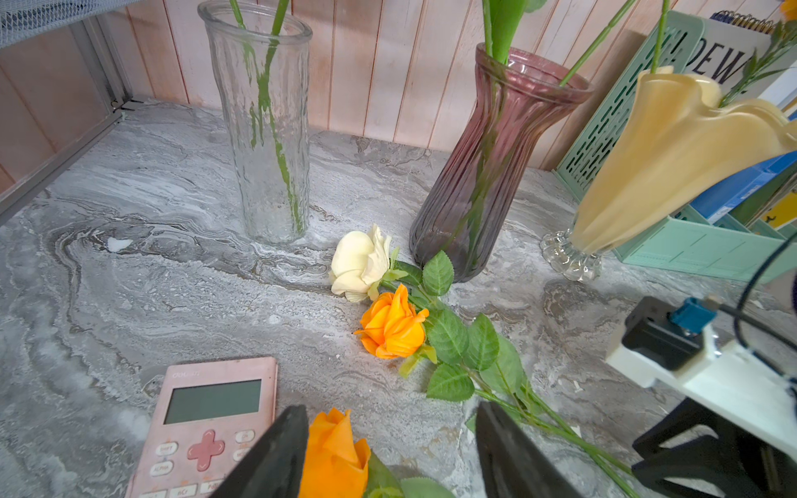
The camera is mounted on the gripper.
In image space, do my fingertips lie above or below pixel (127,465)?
above

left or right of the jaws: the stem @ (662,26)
right

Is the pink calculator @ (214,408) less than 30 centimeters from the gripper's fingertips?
yes

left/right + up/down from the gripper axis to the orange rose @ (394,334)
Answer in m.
right by 0.002 meters, down by 0.068 meters

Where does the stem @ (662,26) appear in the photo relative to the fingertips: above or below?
above

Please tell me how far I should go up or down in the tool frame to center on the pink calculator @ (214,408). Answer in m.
down by 0.095 meters

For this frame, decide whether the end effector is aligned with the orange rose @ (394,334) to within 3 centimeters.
no

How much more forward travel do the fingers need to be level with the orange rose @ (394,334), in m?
0.111 meters

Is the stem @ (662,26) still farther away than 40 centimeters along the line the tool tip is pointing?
no

